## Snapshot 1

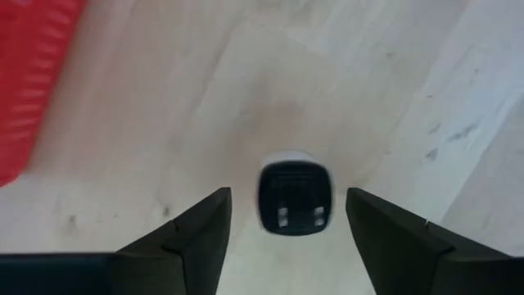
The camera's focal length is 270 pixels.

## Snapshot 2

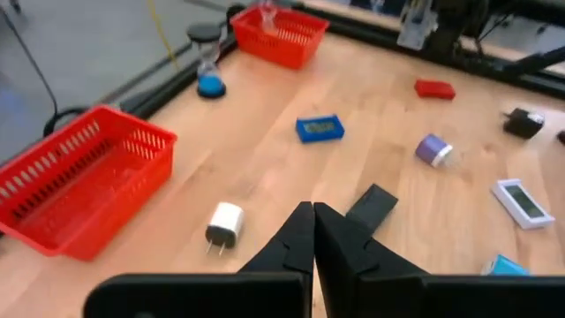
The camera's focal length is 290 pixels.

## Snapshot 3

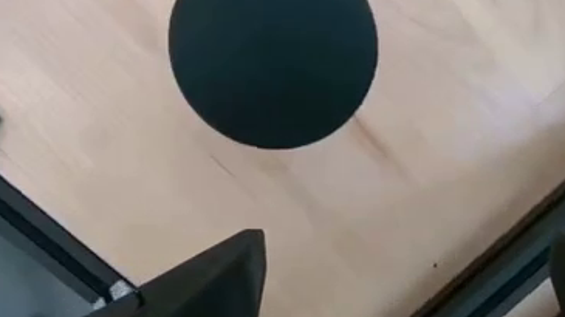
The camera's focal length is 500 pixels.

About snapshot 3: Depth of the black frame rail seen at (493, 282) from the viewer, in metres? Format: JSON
{"value_m": 0.230}
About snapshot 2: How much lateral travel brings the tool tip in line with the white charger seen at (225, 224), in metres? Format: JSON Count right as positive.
{"right_m": -0.067}
